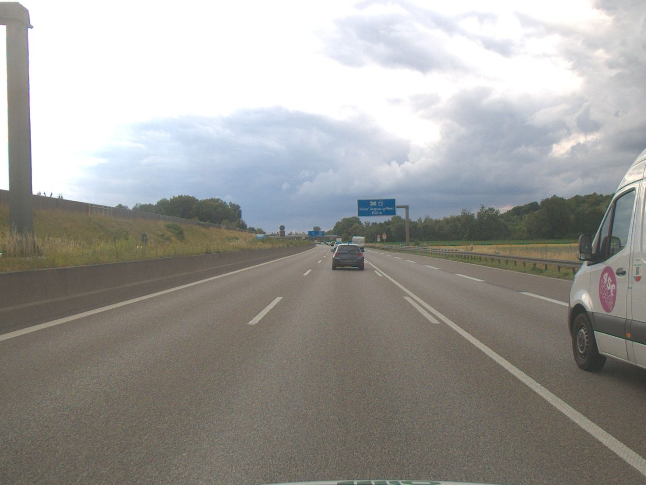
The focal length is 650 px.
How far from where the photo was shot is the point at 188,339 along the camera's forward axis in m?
10.3

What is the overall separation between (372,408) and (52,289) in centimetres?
1005

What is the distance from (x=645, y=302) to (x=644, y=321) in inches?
7.5

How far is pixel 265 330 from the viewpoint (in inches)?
447

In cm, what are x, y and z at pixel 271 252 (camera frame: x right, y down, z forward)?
(-445, 84, 5654)

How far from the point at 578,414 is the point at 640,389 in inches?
52.6

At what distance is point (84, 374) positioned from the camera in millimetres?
7647

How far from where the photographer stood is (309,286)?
73.3 feet

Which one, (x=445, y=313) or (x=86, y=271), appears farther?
(x=86, y=271)

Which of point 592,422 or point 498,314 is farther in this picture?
point 498,314

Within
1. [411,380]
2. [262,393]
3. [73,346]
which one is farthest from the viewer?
[73,346]

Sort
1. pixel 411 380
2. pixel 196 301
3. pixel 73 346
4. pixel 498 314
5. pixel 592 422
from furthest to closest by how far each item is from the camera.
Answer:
pixel 196 301, pixel 498 314, pixel 73 346, pixel 411 380, pixel 592 422

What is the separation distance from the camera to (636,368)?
259 inches

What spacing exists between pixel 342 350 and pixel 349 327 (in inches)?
95.8

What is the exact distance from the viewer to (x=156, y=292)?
65.9 feet

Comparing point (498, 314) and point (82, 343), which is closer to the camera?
point (82, 343)

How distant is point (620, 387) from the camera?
22.4ft

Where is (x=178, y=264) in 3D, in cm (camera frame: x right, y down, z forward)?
(-536, 76, 2446)

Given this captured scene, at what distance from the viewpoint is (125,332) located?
11.1 metres

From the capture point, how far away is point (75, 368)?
7.99 m

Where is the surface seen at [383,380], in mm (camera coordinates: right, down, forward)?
(674, 1447, 7188)

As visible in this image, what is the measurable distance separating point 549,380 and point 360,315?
660cm

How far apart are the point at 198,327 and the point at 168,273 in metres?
11.7
